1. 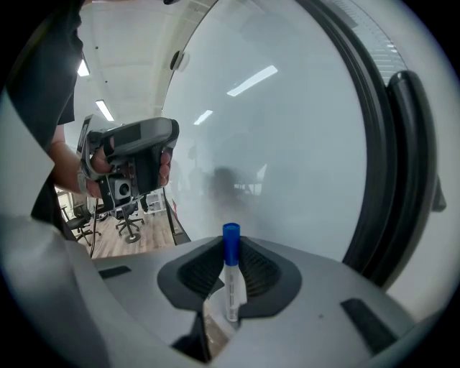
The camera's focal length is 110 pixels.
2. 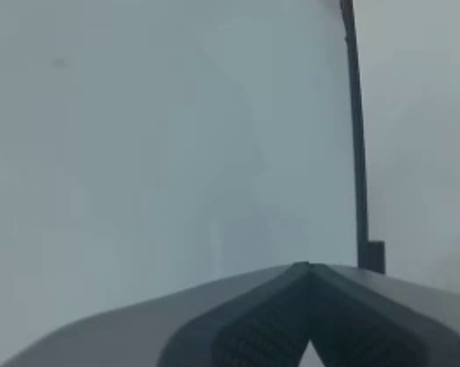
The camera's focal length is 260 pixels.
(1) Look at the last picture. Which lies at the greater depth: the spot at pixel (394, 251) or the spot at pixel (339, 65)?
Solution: the spot at pixel (394, 251)
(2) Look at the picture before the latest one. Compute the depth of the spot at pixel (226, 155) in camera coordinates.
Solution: roughly 15.7 centimeters
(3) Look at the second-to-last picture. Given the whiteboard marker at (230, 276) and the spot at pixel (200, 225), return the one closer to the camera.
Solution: the whiteboard marker at (230, 276)
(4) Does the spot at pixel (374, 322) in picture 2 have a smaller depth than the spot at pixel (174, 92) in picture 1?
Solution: yes
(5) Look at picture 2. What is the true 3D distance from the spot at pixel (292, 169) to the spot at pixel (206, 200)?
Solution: roughly 8.0 centimeters
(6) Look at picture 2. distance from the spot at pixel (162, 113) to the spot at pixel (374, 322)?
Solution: roughly 14.2 centimeters
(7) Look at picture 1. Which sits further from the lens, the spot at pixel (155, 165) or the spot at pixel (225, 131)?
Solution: the spot at pixel (225, 131)
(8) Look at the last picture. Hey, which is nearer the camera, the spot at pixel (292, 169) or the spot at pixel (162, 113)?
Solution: the spot at pixel (162, 113)
